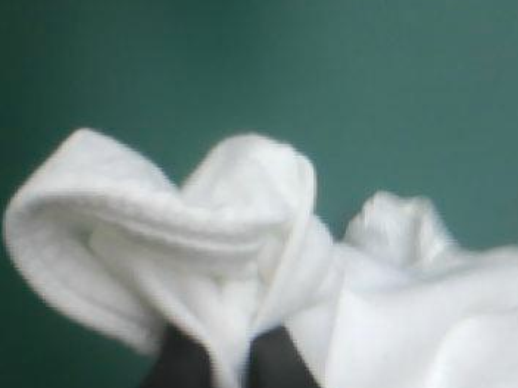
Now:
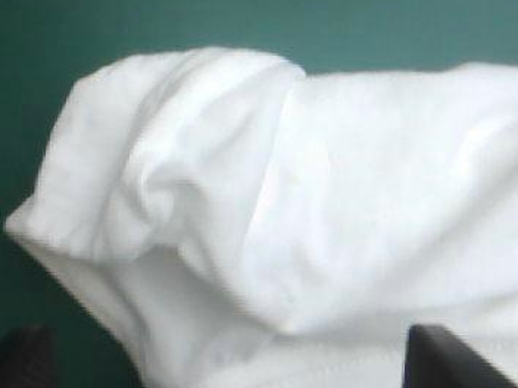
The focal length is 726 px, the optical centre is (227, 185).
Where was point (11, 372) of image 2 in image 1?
on the gripper
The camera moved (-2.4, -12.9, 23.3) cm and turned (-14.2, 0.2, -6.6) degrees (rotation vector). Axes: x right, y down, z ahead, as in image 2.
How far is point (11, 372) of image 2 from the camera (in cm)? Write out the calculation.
In image 1: it moves with the camera, so can't triangulate
Depth ≈ 9.8 cm
